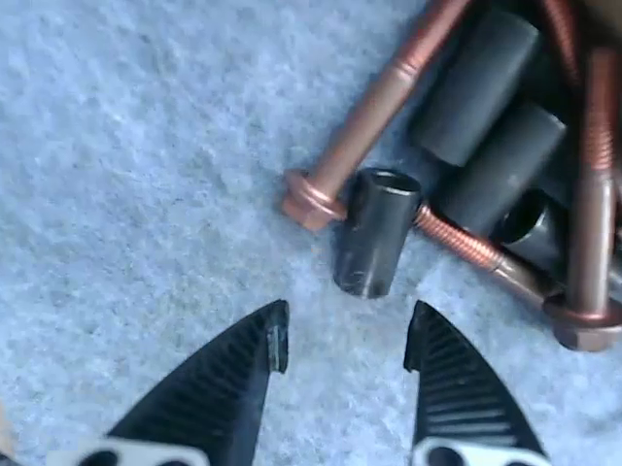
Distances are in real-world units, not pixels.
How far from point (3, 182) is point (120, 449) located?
0.330 ft

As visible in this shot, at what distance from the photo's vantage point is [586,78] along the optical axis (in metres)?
0.105

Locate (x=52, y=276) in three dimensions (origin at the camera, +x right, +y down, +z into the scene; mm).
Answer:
(-90, 14, 146)

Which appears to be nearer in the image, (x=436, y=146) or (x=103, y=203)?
(x=436, y=146)

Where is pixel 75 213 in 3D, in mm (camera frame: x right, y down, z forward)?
(-76, -6, 136)

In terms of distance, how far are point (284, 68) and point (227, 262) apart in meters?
0.063

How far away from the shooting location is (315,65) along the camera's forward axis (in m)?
0.115

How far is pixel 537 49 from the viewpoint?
0.341 feet

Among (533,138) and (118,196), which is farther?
(118,196)

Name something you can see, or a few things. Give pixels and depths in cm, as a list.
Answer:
- dark sleeve (377, 233): 12.0 cm
- copper bolt (384, 112): 11.2 cm

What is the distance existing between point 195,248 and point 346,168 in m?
0.056

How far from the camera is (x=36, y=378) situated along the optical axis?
0.543ft

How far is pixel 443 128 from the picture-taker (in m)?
0.108

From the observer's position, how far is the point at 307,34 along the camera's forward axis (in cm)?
11.2

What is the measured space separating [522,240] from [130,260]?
119mm

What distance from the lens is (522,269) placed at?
0.424 ft

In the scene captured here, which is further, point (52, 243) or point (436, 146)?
point (52, 243)

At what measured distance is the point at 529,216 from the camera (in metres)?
0.120
